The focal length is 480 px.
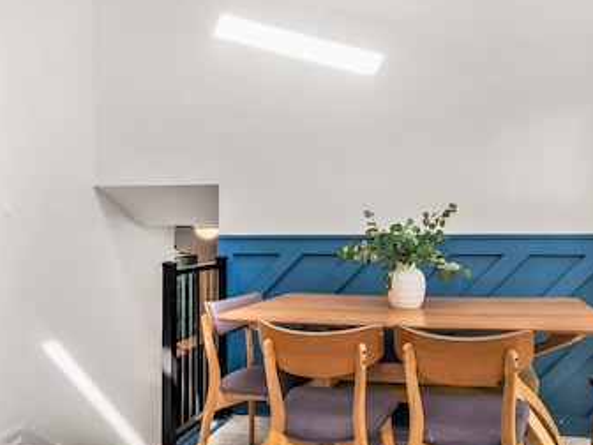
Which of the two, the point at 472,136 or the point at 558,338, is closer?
the point at 558,338

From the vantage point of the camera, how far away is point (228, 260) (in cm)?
316

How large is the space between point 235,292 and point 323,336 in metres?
1.60

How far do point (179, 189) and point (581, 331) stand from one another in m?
2.64

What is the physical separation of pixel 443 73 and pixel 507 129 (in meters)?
0.50

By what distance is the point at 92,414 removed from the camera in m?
3.50

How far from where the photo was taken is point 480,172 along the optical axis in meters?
2.70

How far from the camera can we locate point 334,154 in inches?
117

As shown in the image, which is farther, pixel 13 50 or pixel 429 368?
pixel 13 50

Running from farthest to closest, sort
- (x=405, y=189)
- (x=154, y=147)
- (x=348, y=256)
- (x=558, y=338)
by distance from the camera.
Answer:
(x=154, y=147)
(x=405, y=189)
(x=348, y=256)
(x=558, y=338)

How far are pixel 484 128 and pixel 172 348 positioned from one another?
6.91 feet

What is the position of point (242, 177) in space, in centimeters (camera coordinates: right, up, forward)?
(-32, 29, 318)

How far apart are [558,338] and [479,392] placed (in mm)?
429

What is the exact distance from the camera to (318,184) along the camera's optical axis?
3019 millimetres

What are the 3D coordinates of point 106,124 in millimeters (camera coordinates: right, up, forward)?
(-1255, 662, 3502)

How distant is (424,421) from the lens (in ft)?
5.50

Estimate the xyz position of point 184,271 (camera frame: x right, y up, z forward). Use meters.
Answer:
(-0.61, -0.28, 2.87)

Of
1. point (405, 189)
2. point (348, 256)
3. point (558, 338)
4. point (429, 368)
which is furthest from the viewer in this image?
point (405, 189)

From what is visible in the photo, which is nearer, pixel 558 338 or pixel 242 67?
pixel 558 338

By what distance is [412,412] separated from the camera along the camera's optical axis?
5.30 feet

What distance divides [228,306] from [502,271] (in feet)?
5.01

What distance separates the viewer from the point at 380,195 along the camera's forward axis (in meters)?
2.89

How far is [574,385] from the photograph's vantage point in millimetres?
2520
